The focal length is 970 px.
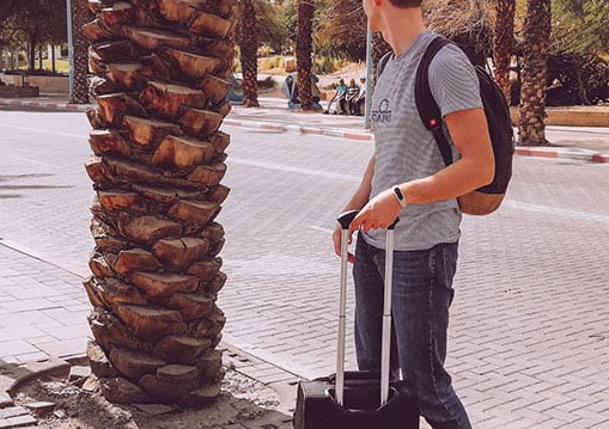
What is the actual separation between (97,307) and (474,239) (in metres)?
6.12

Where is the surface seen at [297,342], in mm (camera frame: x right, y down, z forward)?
(-46, 827, 6258)

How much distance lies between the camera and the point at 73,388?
4980mm

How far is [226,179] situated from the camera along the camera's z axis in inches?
598

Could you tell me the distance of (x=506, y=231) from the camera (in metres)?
10.8

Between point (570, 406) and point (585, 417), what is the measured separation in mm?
167

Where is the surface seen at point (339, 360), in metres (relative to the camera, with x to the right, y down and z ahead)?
(0.11, 0.46, 3.06)

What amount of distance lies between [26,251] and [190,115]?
15.8 feet

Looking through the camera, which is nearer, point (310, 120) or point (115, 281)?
point (115, 281)

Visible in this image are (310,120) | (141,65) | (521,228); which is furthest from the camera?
(310,120)

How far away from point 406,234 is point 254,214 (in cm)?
867

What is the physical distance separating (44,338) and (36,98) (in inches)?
1710

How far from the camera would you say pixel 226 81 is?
4.67m

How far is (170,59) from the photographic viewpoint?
4.46 meters

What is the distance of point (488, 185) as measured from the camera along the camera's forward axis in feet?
10.6

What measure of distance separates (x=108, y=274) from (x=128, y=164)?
0.56m

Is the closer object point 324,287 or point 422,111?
point 422,111

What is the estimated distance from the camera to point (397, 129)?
3.28 m

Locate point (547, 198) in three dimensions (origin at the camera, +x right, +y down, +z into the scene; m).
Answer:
(3.45, -0.22, 13.82)

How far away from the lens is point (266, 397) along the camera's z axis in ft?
16.4

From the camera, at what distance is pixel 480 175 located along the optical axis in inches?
121

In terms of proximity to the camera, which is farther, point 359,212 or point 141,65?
point 141,65

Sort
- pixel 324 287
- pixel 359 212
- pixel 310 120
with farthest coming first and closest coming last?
pixel 310 120
pixel 324 287
pixel 359 212
